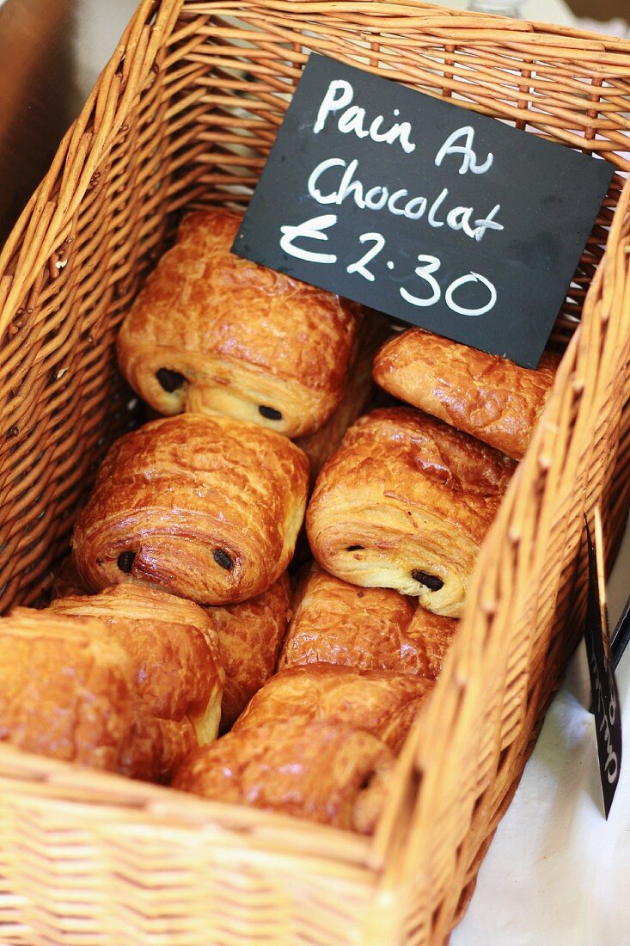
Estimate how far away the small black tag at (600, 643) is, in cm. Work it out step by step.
Endpoints: (586, 520), (612, 804)
True size ≈ 9.8 cm
Size in the image = sqrt((612 - 586)^2 + (804 - 520)^2) = 285 px
Focal length ≈ 2150 px
Distance = focal length * true size / size in the image = 2150 * 9.8 / 285 = 73.9 cm
